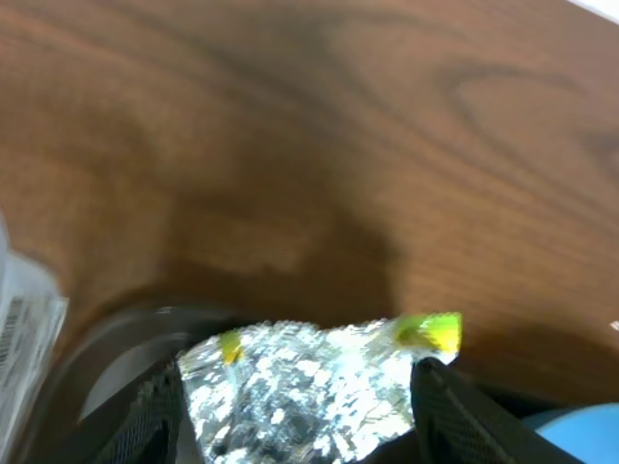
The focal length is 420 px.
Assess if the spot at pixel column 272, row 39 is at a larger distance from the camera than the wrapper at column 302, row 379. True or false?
True
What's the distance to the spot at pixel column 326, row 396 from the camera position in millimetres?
148
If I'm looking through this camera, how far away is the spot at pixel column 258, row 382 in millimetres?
148
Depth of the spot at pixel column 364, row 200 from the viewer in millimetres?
214
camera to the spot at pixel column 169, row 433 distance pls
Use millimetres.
85
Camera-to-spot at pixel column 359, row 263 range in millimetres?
206
